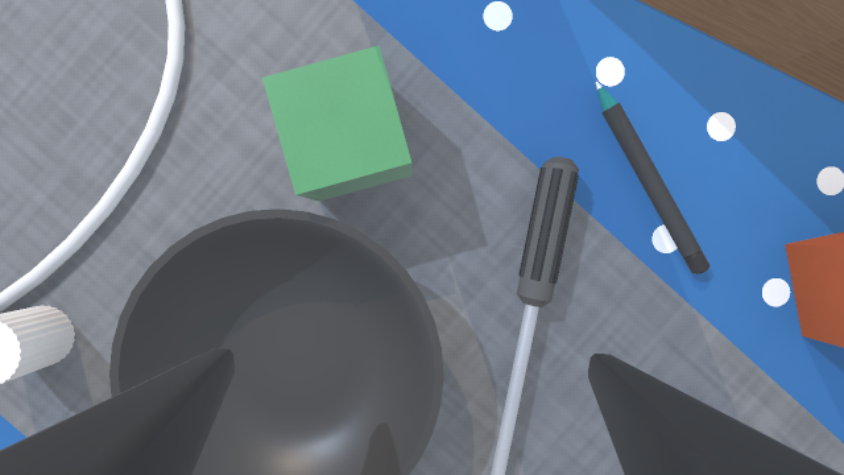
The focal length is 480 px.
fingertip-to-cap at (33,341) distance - 14.2 cm
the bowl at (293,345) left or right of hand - Left
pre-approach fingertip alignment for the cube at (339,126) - Left: 2.3 cm and up: 5.6 cm
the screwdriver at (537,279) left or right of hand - Right
